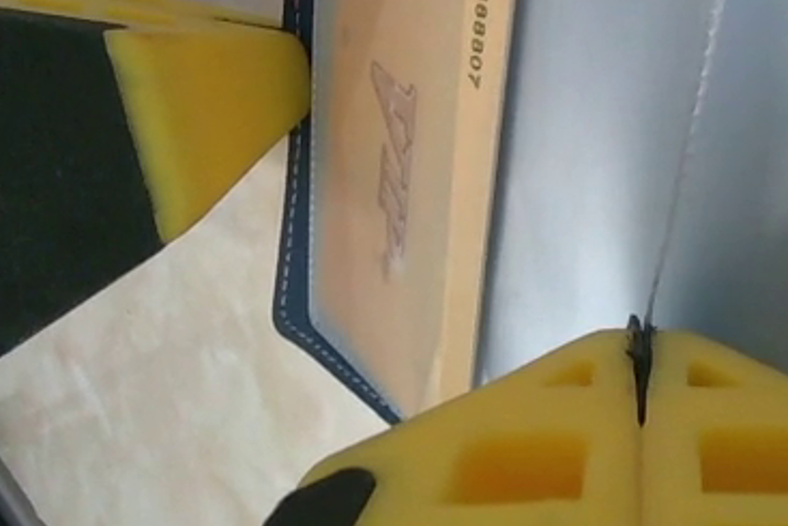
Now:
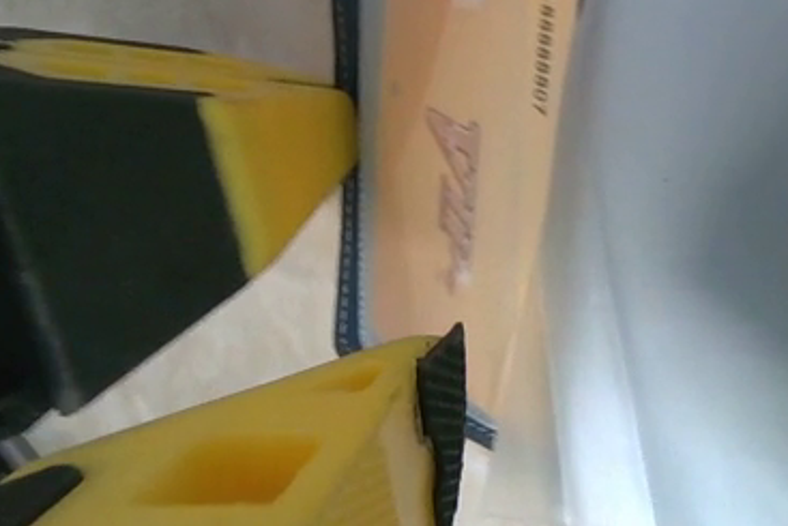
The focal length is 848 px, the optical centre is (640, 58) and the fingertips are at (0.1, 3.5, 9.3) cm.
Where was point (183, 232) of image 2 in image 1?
[93, 180]
